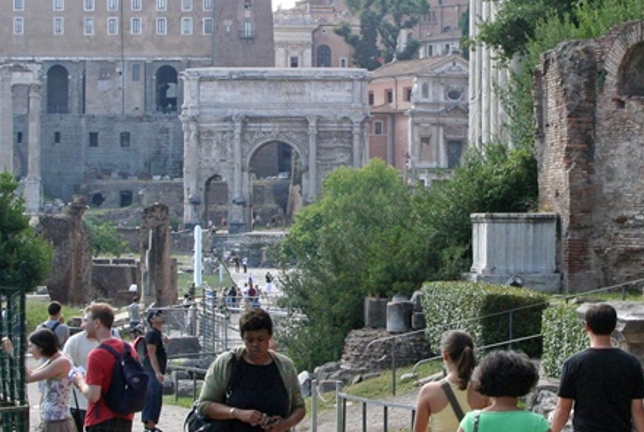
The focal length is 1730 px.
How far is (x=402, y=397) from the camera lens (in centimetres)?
1830

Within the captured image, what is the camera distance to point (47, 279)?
1891 inches

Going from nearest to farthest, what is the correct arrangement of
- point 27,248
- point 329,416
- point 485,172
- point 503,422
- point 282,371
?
point 503,422 → point 282,371 → point 329,416 → point 485,172 → point 27,248

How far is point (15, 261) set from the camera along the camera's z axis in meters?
40.0

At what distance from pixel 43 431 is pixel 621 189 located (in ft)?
39.0

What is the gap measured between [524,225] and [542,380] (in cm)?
845

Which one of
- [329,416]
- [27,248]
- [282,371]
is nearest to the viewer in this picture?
[282,371]

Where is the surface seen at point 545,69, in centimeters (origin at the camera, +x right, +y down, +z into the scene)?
(288, -189, 2221)

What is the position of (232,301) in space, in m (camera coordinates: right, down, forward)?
(-2.27, 2.19, 44.76)

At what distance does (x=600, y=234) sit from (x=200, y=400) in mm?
14236

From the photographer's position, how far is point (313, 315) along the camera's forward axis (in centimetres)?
2603

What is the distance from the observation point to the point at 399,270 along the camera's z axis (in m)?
24.5

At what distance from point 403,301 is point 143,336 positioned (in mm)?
8468

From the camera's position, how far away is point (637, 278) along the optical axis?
20534 mm

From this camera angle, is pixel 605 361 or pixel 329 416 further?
pixel 329 416

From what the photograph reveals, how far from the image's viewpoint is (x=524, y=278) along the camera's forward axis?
70.8 ft

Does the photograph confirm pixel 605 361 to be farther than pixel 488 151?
No

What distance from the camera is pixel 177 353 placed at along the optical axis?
33.0m

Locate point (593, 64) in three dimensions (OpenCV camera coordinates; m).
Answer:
(3.31, -1.84, 20.98)

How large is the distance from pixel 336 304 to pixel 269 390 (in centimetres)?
1815

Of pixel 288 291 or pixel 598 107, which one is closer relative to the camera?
pixel 598 107

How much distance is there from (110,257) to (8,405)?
52007 mm

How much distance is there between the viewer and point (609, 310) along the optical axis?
727cm
